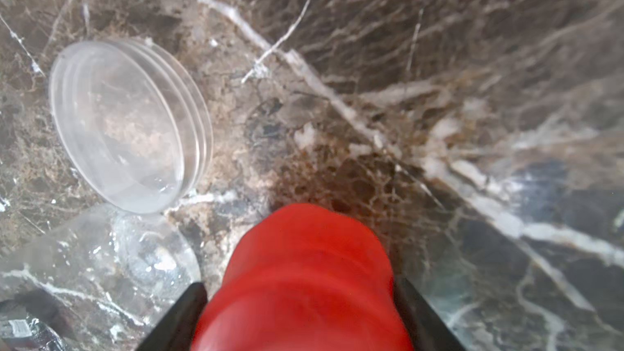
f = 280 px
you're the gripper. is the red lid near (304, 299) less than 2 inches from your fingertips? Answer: yes
